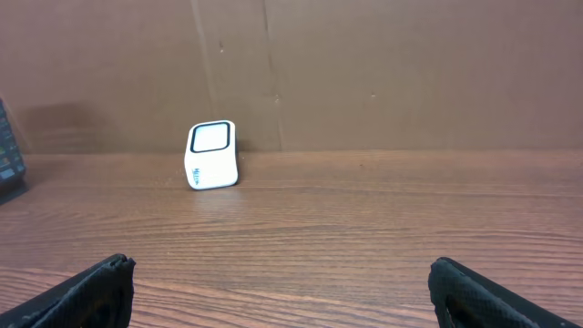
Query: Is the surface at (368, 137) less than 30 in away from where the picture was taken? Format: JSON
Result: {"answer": true}
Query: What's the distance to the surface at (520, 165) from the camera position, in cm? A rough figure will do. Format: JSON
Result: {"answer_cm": 50}
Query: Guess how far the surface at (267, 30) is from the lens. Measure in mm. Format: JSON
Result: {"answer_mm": 559}
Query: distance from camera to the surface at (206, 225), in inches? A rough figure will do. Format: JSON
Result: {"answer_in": 17}
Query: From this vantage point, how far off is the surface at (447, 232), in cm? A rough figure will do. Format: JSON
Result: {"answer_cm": 37}
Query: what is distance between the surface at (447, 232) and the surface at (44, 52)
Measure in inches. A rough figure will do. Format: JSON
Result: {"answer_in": 36}
